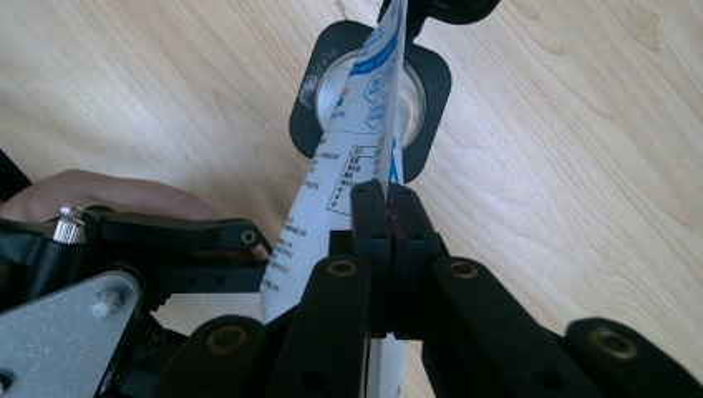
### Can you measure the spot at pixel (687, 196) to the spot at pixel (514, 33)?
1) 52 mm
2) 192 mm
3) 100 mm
2) 192 mm

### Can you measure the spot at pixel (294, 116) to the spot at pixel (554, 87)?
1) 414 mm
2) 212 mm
2) 212 mm

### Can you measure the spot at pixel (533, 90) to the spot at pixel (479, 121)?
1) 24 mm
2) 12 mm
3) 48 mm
3) 48 mm

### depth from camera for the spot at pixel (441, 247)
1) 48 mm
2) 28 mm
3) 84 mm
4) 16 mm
3) 84 mm

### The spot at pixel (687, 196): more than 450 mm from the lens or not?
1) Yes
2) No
2) No

